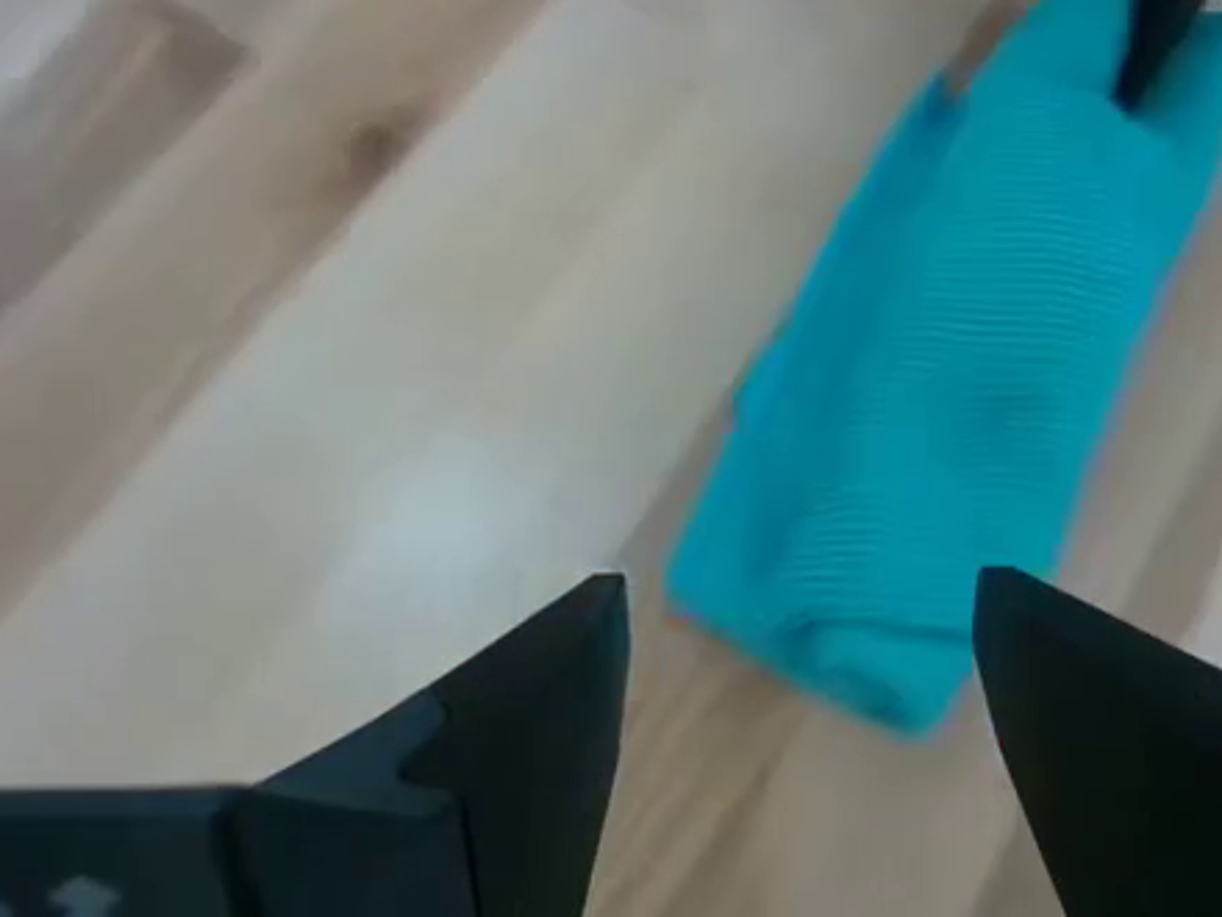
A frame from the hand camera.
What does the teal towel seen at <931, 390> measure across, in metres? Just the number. 0.066
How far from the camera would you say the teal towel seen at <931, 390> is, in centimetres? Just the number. 17.0
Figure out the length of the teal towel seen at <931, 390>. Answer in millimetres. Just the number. 157
